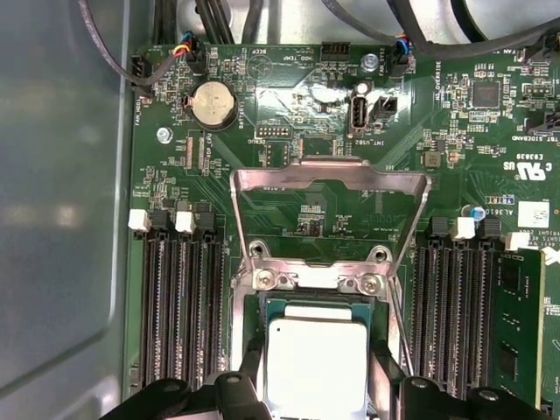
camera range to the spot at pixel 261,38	17.8 centimeters
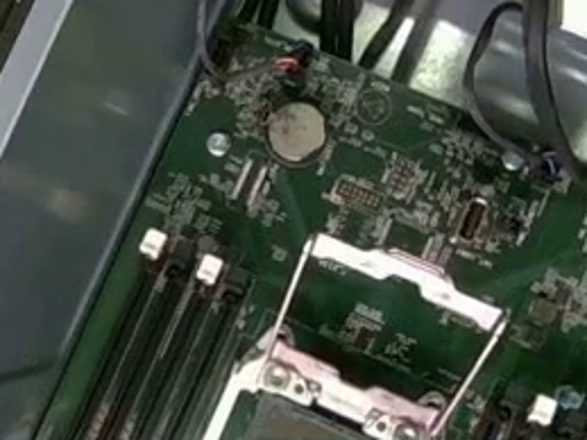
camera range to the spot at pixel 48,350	28.6 centimeters
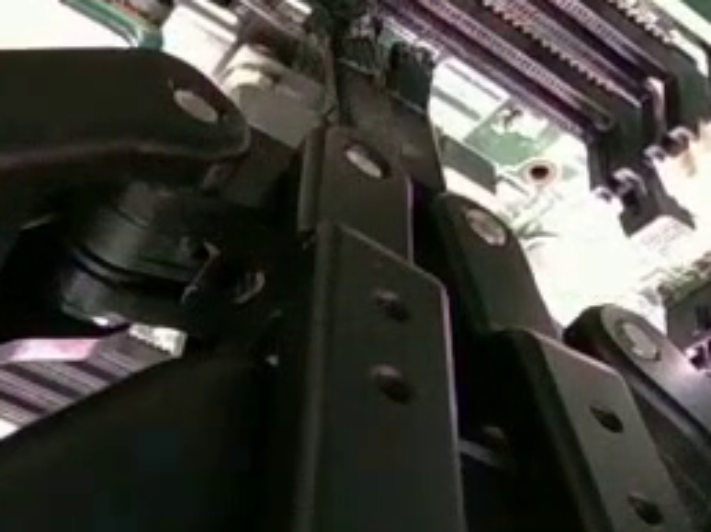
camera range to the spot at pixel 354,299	9.9 centimeters
